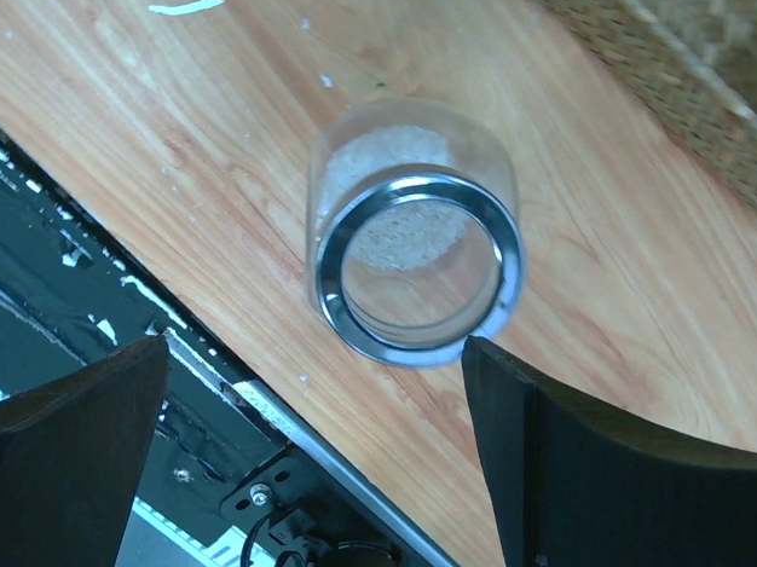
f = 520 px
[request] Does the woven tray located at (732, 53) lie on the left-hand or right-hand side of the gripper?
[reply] Right for the woven tray.
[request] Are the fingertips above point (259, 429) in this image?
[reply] Yes.
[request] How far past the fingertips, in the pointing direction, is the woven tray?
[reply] Around 14.8 cm forward.
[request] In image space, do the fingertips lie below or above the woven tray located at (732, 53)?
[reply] The fingertips appear below the woven tray located at (732, 53) in the image.
